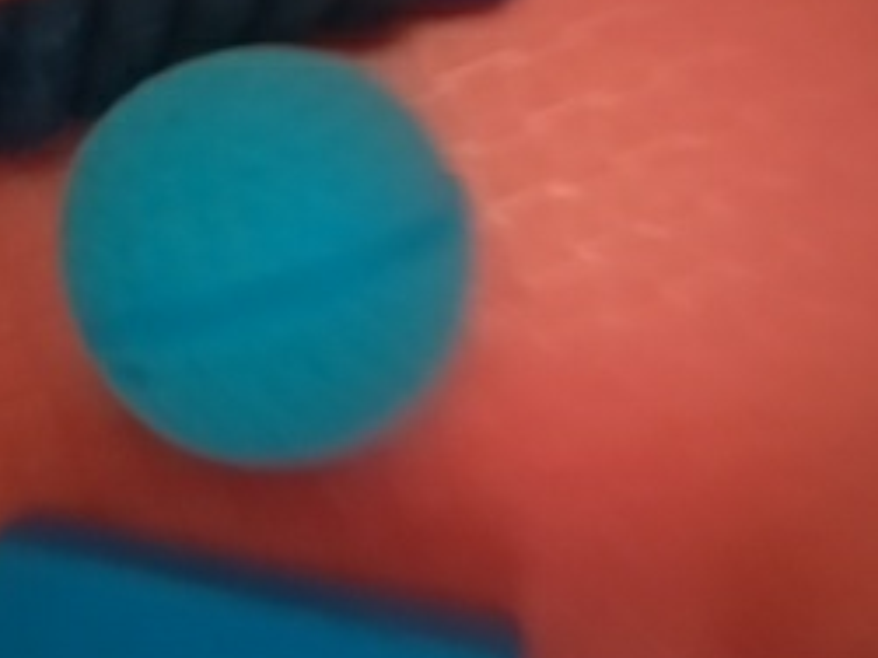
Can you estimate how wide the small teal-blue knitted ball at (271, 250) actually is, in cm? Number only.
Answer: 3.9
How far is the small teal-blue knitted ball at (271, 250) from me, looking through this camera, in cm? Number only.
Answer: 10.6
